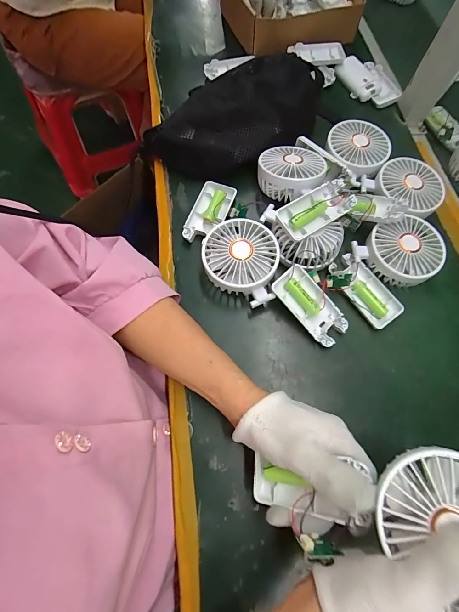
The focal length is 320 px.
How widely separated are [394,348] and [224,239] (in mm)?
234

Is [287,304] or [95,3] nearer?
[287,304]

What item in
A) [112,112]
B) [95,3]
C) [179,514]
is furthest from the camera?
[112,112]

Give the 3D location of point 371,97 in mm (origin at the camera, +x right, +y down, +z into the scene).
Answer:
(235, -345, 471)

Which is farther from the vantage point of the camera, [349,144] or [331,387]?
[349,144]

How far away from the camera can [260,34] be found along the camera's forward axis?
0.496 m

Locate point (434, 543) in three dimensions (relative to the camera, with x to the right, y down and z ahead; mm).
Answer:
(123, 140, 196)

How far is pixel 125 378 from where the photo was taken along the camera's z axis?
10.63 inches

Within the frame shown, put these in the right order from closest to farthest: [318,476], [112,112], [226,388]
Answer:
[318,476]
[226,388]
[112,112]

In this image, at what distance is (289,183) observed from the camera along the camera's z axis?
14.56 inches

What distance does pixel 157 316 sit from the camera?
31.4 cm

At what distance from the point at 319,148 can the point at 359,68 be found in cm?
23.0

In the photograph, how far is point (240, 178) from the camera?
16.42 inches

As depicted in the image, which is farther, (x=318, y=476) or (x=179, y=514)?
(x=179, y=514)

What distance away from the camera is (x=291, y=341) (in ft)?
1.199

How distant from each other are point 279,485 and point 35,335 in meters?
0.227

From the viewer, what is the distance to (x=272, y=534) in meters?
0.315

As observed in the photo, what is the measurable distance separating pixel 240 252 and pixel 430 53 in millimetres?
411

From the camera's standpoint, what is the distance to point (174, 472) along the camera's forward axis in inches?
13.05

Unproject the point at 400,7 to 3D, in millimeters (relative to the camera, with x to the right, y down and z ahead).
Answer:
(382, -667, 613)

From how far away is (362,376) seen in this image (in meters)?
0.351

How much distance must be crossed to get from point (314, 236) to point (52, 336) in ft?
0.903

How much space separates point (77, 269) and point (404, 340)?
35.5cm
